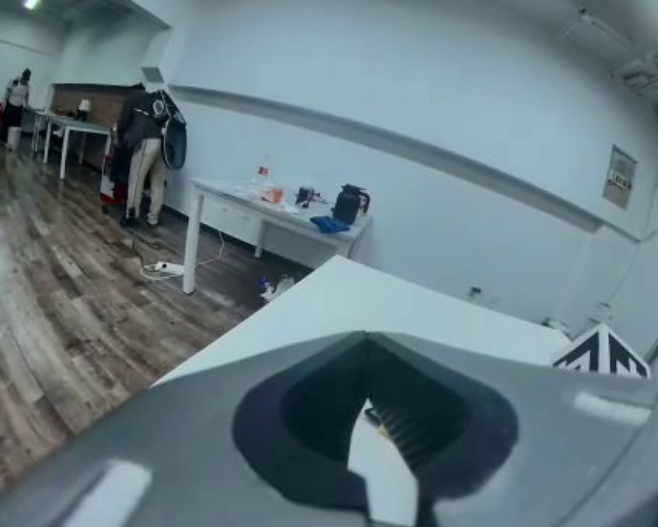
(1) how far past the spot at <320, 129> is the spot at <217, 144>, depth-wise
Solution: 32 centimetres
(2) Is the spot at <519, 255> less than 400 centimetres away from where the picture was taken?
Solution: yep
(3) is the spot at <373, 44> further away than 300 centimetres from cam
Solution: nope
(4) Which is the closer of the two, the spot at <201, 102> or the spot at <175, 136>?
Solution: the spot at <175, 136>
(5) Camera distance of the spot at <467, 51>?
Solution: 124 centimetres
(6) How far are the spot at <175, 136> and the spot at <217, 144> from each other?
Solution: 52 centimetres
